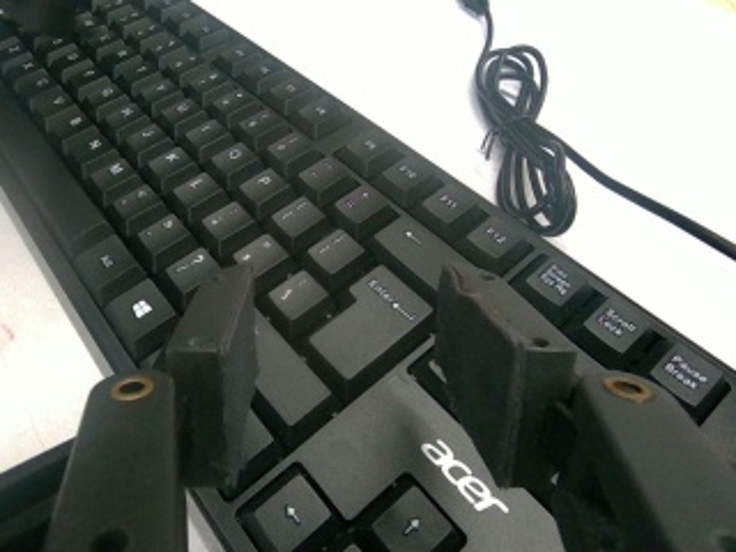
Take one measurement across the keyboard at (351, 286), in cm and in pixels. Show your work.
Actual size ≈ 12.9 cm
Endpoints: (201, 506), (434, 166)
Apparent size = √((434 - 201)² + (506 - 166)²) = 412 px
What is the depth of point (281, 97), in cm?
20.4
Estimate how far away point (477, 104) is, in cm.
23.2
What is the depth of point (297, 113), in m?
0.198
